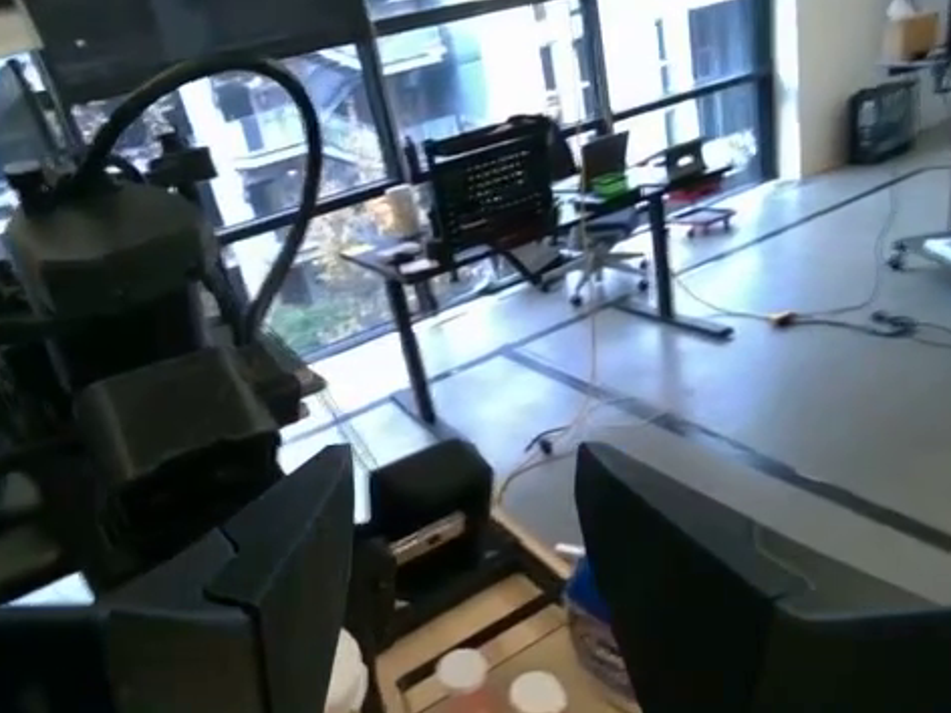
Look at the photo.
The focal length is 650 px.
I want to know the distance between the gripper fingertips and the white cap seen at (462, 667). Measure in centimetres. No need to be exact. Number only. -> 30
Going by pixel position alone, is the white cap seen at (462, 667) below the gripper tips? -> yes
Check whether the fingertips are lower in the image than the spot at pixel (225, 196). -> yes
